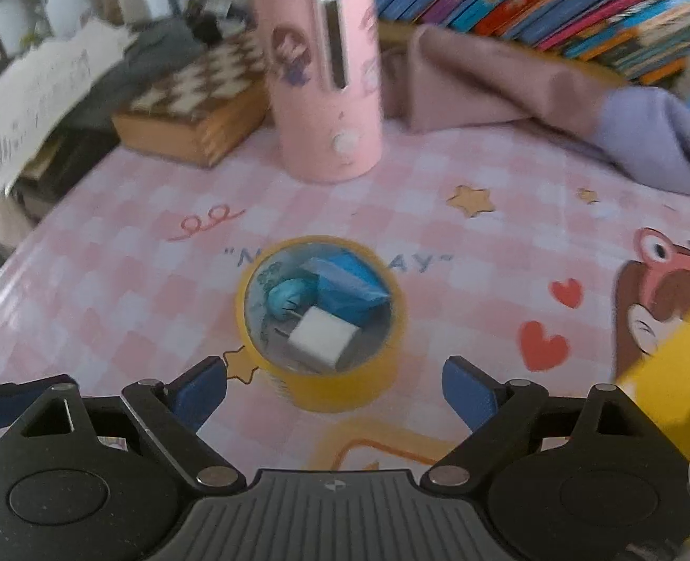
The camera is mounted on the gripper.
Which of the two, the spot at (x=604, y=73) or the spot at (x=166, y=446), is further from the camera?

the spot at (x=604, y=73)

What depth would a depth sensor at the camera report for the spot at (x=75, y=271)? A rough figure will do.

Roughly 28cm.

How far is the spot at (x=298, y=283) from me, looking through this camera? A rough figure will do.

Its depth is about 22cm.

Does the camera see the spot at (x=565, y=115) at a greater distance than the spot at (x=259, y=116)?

no

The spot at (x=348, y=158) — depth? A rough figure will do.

29cm.

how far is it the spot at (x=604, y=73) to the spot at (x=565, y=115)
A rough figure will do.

I'd say 17cm.

